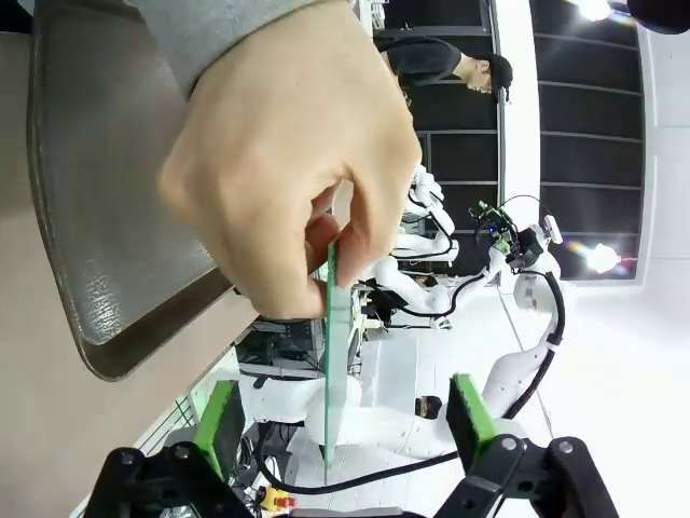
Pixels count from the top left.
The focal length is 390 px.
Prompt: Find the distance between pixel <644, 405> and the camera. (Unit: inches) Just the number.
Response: 101.6

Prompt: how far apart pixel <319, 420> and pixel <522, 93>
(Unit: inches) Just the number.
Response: 218.2

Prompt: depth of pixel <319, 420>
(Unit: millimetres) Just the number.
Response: 878

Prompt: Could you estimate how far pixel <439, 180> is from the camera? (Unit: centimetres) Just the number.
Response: 570.0

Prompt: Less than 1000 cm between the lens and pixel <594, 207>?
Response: Yes

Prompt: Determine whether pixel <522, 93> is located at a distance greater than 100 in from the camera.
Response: Yes

